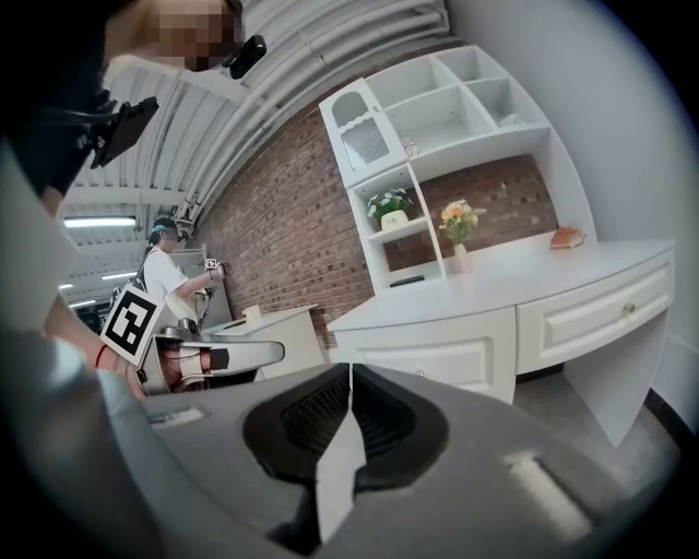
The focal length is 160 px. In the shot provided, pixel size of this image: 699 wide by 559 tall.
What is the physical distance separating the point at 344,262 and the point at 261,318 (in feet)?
2.520

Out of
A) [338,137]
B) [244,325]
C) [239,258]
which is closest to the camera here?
[338,137]

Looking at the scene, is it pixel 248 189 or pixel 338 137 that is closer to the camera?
pixel 338 137

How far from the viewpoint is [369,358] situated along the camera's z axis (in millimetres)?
359

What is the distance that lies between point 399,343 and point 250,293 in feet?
6.038

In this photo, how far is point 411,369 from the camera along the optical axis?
1.029 feet

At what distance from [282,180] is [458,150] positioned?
1.362 metres

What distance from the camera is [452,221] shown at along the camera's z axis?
553 millimetres

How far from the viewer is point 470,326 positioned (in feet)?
0.815

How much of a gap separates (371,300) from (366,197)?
0.525 m

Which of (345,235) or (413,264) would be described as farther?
(345,235)

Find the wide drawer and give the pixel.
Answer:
(595,312)

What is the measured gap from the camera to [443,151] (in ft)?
1.673

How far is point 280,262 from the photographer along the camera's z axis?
1.400m

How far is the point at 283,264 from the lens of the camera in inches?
54.51

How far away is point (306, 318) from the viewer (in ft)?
3.653

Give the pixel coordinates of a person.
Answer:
(164, 273)

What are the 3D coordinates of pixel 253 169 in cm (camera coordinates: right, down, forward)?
(-105.7, -124.4, 147.1)

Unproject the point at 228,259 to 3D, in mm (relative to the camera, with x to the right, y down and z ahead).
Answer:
(-1582, -294, 1874)
